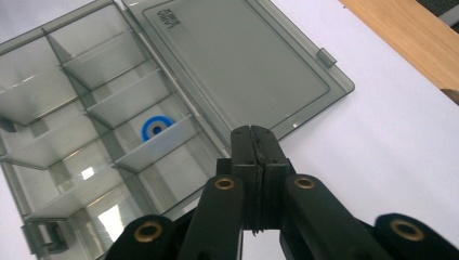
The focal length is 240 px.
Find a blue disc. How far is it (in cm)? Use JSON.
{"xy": [158, 122], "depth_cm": 20.3}
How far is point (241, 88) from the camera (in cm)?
22.5
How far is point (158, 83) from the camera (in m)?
0.199
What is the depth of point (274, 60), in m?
0.235
